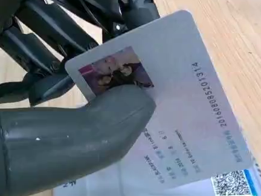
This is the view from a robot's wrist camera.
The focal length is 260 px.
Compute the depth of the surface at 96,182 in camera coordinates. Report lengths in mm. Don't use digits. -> One hundred forty-nine millimetres.
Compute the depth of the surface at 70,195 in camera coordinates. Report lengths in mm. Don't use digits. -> One hundred forty-four millimetres.
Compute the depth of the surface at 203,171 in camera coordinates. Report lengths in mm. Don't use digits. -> One hundred forty-one millimetres.
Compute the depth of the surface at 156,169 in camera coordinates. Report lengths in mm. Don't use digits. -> One hundred forty millimetres.
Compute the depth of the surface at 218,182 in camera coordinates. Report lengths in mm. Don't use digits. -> One hundred fifty millimetres.
